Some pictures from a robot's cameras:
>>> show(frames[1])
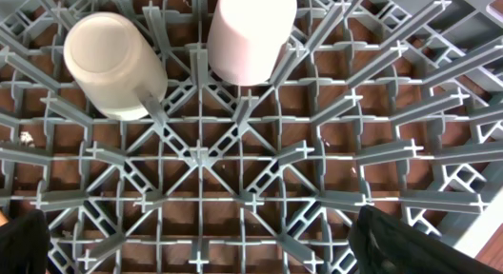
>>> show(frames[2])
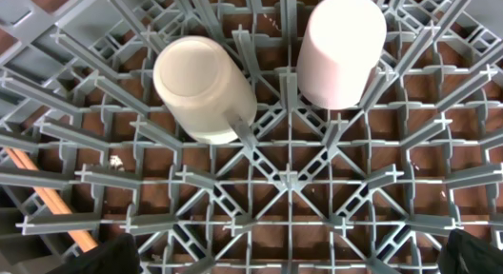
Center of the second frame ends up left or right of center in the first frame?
Left
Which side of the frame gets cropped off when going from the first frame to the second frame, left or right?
Right
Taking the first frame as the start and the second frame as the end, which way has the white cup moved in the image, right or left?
Right
